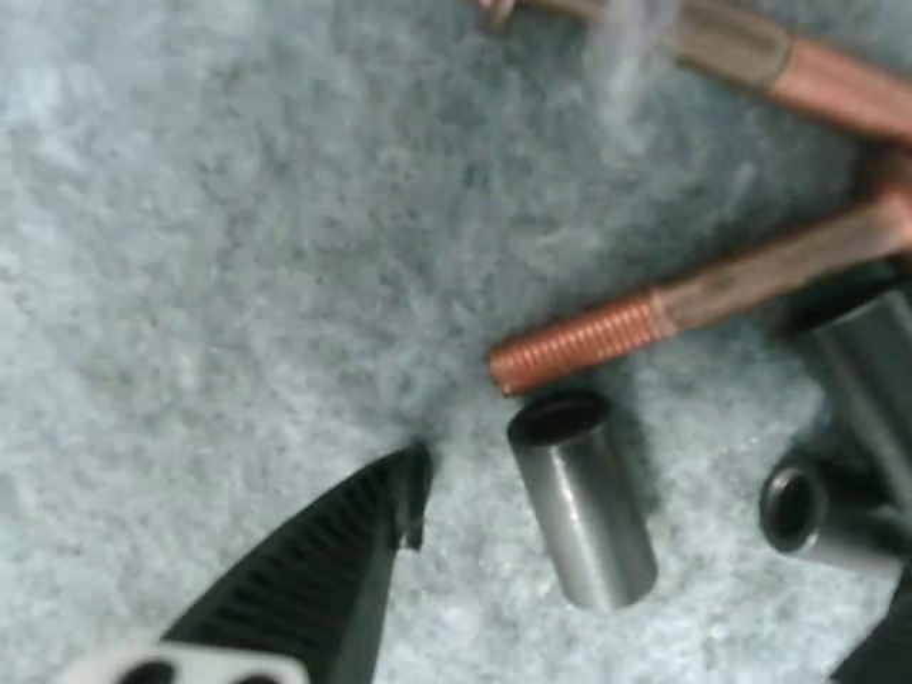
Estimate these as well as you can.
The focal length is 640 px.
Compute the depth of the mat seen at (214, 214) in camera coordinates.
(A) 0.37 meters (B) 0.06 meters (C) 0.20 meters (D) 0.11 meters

D

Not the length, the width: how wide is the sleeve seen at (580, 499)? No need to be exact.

0.02 meters

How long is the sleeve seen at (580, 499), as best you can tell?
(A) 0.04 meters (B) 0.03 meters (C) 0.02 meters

A

